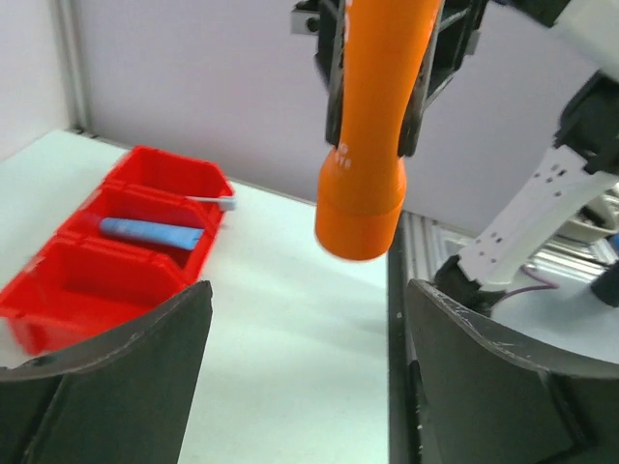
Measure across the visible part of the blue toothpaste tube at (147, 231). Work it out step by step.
True size ≈ 14.8 cm
Edges: (101, 224), (198, 240)
Apparent size = √((198 − 101)² + (240 − 224)²) = 98 px
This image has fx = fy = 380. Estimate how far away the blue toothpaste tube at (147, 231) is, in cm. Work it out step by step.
Depth = focal length × true size ÷ apparent size = 380 × 14.8 ÷ 98 = 57.4 cm
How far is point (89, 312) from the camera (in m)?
0.488
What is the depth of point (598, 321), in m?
0.749
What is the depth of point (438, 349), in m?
0.108
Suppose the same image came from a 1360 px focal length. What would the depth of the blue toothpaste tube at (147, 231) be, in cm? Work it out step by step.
Depth = focal length × true size ÷ apparent size = 1360 × 14.8 ÷ 98 = 205.4 cm
